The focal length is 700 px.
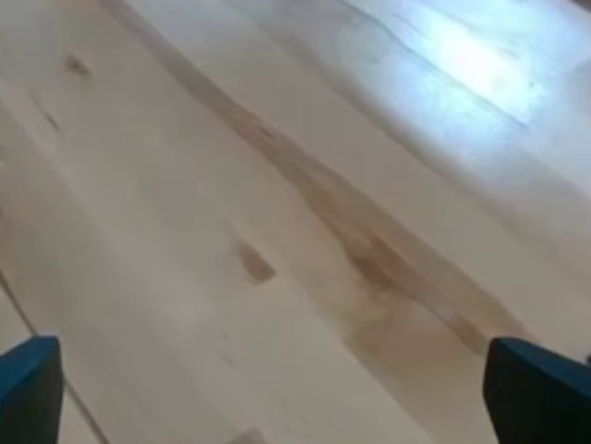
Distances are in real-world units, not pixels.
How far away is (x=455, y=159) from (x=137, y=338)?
16.1 centimetres

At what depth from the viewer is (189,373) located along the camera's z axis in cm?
23.5

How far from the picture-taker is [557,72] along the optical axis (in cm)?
36.4

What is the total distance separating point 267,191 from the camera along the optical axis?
0.966 feet

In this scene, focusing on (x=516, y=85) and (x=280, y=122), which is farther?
(x=516, y=85)

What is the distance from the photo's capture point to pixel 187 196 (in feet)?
0.95

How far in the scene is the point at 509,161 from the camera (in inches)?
12.55

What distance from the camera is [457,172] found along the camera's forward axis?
0.31m

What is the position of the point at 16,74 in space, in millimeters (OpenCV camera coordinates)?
(-134, -71, 330)

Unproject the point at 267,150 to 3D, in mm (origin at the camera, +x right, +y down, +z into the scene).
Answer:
(-13, -31, 310)

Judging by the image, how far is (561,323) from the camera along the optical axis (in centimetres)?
26.4

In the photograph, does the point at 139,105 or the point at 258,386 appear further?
the point at 139,105

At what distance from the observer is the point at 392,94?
343 millimetres

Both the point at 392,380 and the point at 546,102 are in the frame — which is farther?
the point at 546,102

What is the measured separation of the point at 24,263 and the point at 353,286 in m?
0.12

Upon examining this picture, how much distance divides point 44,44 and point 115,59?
0.04 m

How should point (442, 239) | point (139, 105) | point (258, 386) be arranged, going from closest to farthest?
point (258, 386)
point (442, 239)
point (139, 105)

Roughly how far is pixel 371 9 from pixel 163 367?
0.24m

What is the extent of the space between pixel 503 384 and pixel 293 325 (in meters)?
0.15

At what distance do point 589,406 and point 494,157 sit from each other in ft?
0.81

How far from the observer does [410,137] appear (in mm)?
323

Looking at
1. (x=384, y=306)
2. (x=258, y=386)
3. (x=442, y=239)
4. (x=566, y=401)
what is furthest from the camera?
(x=442, y=239)

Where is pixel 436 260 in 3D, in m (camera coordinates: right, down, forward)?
(0.053, 0.015, 0.278)
